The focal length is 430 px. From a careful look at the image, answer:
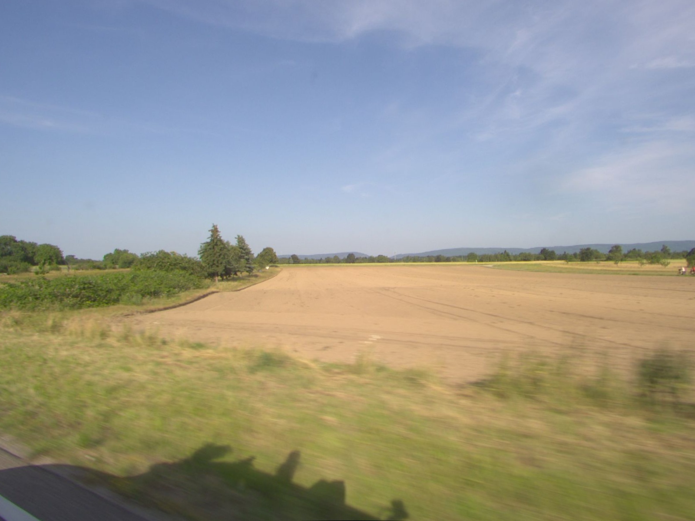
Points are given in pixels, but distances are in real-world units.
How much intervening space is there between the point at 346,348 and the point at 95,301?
842 inches

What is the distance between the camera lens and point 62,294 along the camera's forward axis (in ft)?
77.6

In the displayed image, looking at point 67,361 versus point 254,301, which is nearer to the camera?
point 67,361

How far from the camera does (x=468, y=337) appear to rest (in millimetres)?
13080

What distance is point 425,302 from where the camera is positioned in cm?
2630

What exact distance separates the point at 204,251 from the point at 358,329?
201ft

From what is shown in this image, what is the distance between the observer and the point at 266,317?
20.6 m

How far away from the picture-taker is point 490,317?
728 inches

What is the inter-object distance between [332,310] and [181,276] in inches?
924

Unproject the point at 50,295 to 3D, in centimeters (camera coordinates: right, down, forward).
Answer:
(-1634, 183, 2364)

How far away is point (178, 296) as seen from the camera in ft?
115

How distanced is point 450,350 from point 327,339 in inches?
152

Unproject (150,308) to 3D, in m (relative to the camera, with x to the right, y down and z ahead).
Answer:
(-11.94, 2.84, 25.99)

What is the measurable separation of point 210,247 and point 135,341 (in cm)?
6210

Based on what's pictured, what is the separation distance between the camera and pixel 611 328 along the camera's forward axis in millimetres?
14018

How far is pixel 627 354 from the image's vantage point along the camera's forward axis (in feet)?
32.1

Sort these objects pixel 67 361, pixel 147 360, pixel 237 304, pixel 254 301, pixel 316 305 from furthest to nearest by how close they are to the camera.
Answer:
pixel 254 301 > pixel 237 304 > pixel 316 305 > pixel 147 360 > pixel 67 361

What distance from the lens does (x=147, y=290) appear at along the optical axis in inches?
1283

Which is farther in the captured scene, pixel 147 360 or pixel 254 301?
pixel 254 301

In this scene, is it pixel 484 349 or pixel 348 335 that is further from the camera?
pixel 348 335

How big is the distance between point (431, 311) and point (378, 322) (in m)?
4.70

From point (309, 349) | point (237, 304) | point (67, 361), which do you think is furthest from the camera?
point (237, 304)

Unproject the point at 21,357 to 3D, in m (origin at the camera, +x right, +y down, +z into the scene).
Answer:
(-6.16, 1.75, 8.09)
